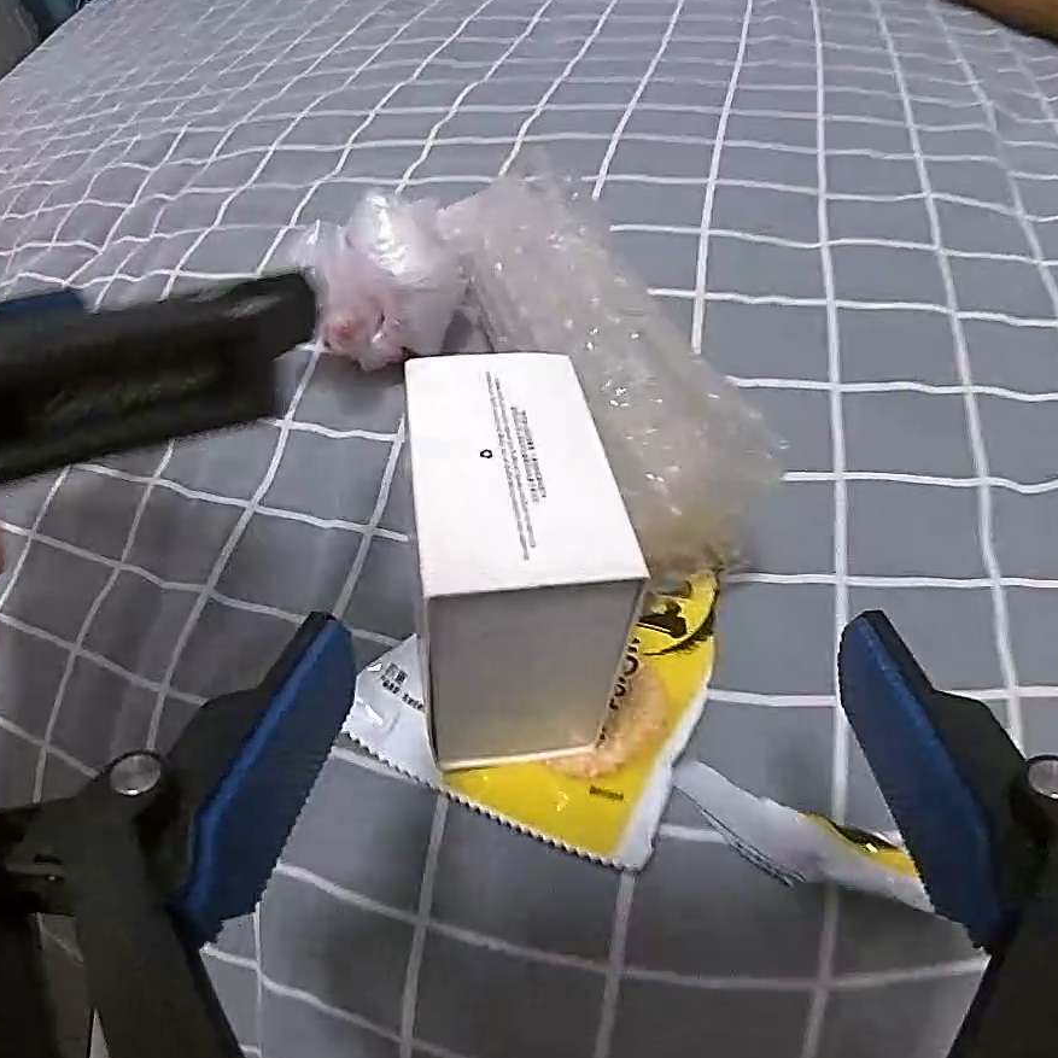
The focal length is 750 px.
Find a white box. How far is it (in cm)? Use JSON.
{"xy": [520, 530], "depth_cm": 13.3}
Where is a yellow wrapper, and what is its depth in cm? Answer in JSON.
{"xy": [647, 735], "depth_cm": 16.9}
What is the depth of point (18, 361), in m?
0.088
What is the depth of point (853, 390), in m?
0.247
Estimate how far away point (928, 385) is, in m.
0.246
